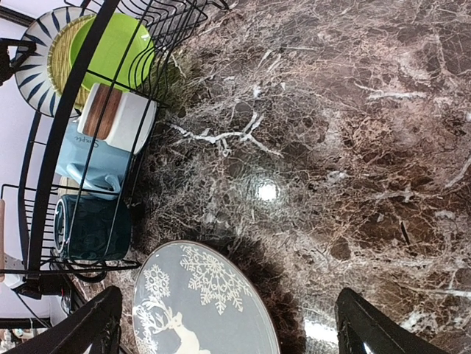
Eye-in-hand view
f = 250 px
Prompt: how much do i slide the jaws over and up or down so they're lined up on the lime-green plate near x=121, y=26
In centimeters, please. A rough figure will do.
Response: Move 19 cm left and 17 cm up.

Prompt: Looking at the wrist feed, should the fingers be moved up or down to point at the woven plate near x=59, y=69?
Response: Go up to aim at the woven plate near x=59, y=69.

Prompt: How far away along the pointing direction is the lime-green plate near x=121, y=26 from the gripper fingertips (centimeters)? A rough figure will do.
Response: 37 cm or so.

Prompt: Based on this wrist cam shot, is the light blue mug near x=108, y=160 left of where the TCP is now?
Response: yes

Prompt: Compute the lateral displacement of the woven plate near x=59, y=69 from the center of the fingertips. In centimeters, please. A rough figure will do.
Response: My estimate is 29 cm left.

Prompt: Work out how far the woven plate near x=59, y=69 is from the camera's viewpoint. In centimeters, please. A rough figure will do.
Response: Roughly 33 cm.

Prompt: In gripper-forward terms, how far away is the light blue mug near x=108, y=160 from the tips (centimeters)? A rough figure will do.
Response: About 23 cm along the axis.

